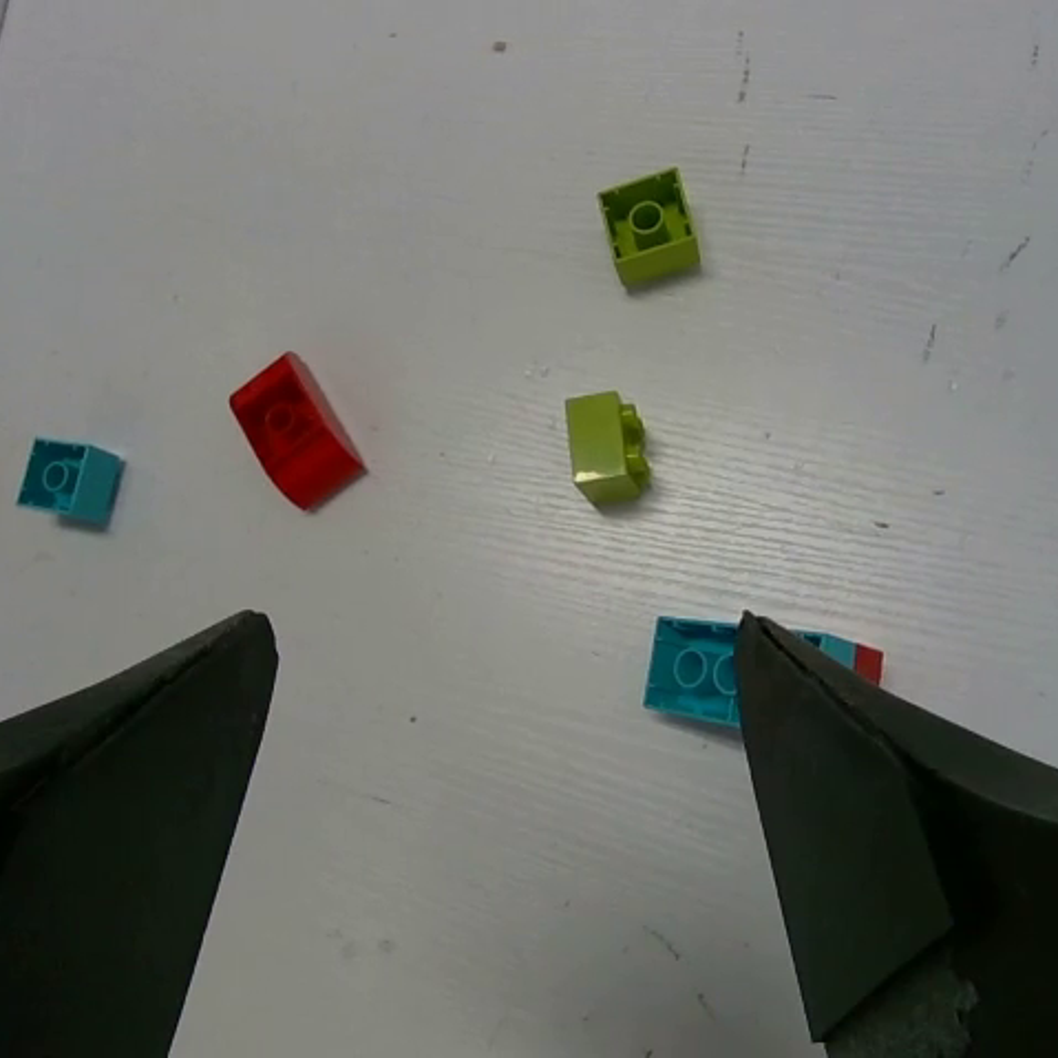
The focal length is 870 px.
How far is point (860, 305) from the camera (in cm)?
31.6
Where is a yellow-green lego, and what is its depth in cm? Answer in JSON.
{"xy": [606, 429], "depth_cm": 30.0}
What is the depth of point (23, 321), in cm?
42.8
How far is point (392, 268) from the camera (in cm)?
37.4
